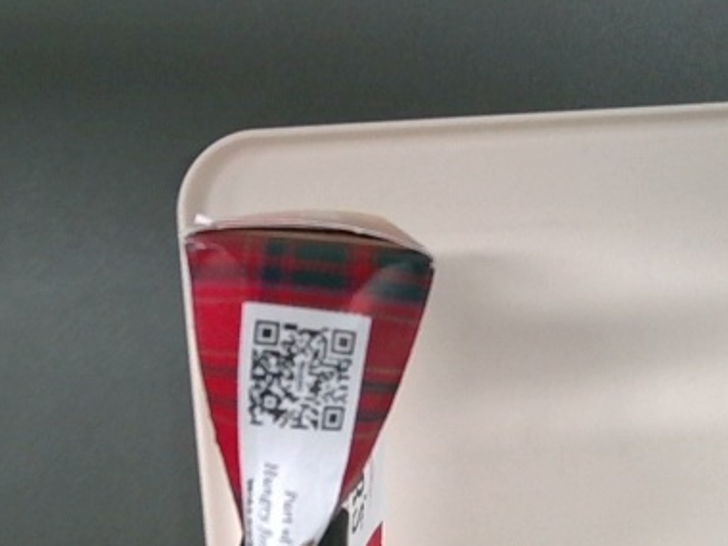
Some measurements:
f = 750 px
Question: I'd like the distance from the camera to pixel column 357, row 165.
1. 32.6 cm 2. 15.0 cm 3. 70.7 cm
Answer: 1.

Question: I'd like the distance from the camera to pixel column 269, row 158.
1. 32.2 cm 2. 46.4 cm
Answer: 1.

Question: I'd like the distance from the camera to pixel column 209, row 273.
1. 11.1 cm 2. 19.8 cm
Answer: 1.

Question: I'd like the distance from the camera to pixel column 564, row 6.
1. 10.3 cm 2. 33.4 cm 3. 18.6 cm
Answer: 2.

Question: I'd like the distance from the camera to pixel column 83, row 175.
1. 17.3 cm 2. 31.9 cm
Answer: 2.

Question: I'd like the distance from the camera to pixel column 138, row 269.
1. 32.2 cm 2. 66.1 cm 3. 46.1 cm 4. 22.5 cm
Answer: 1.

